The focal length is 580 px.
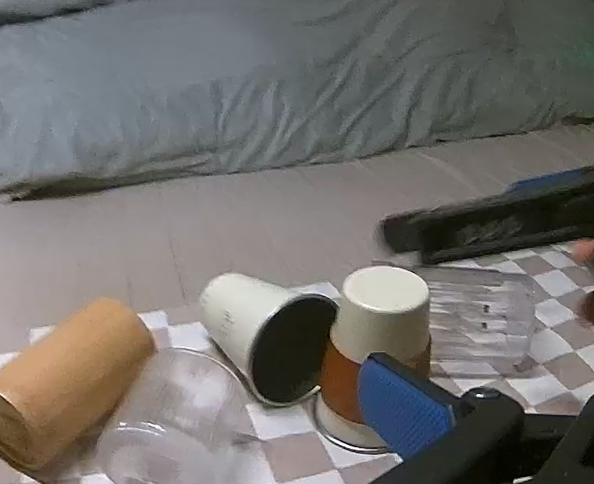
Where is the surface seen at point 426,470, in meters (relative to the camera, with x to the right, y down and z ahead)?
(0.020, 0.033, 0.081)

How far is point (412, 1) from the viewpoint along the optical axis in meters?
1.341

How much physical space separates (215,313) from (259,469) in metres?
0.133

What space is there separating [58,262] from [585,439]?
30.15 inches

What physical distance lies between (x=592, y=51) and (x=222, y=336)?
1.363 metres

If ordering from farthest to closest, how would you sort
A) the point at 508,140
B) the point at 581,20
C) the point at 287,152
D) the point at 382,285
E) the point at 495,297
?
1. the point at 581,20
2. the point at 508,140
3. the point at 287,152
4. the point at 495,297
5. the point at 382,285

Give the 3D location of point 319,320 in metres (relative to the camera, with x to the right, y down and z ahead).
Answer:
(0.017, 0.057, 0.422)

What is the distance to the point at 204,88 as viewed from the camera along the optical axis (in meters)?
1.054

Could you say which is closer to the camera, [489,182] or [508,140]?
[489,182]

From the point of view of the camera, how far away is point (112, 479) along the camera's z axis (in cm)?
31.2

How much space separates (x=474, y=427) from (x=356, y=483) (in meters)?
0.283

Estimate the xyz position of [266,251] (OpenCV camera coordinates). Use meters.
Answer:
(-0.042, 0.013, 0.807)

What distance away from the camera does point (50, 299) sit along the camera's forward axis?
0.666 metres

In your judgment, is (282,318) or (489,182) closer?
(282,318)

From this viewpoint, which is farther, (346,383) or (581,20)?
(581,20)

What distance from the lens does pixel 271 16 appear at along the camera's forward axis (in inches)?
48.06

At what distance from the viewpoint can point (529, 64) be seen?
1307 millimetres

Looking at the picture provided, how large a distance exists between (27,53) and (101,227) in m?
0.418

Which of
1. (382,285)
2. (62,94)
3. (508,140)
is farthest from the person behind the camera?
(508,140)

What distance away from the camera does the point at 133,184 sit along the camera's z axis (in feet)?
3.368

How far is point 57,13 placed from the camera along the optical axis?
113.4 centimetres

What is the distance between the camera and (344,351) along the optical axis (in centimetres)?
36.5

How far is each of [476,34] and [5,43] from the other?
3.539ft
